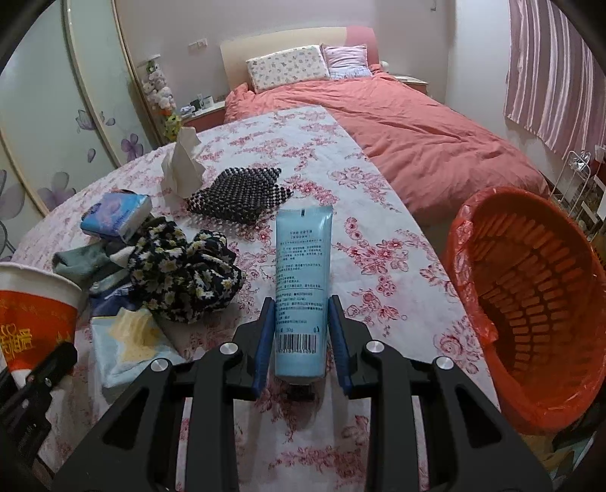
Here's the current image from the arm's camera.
Seen from the camera, the spot at pixel [270, 61] lies further off than the spot at pixel [277, 434] by about one hundred forty-two centimetres.
From where the picture was taken, the spot at pixel [155, 89] is about one hundred forty-two centimetres away.
Of the two, the spot at pixel [304, 357] and the spot at pixel [125, 170], the one nearest the camera is the spot at pixel [304, 357].
